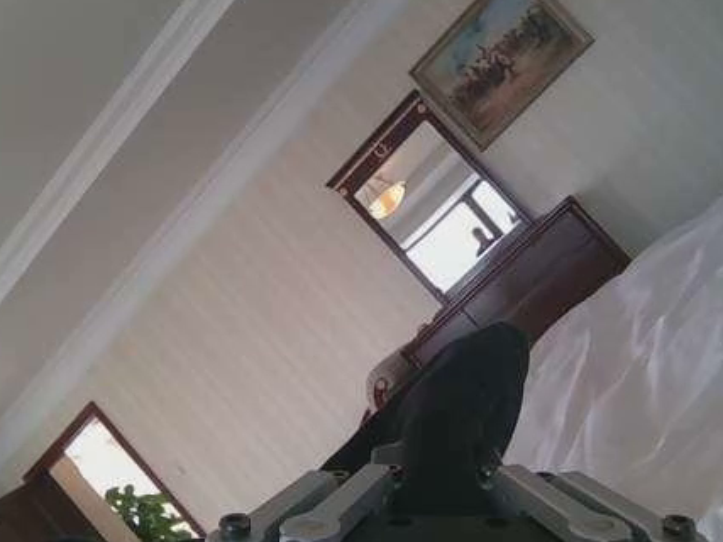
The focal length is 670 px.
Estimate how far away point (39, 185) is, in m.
3.08
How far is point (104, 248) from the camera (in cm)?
372.7
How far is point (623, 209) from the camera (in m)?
3.48
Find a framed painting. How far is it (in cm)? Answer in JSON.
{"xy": [515, 38], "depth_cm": 347.8}
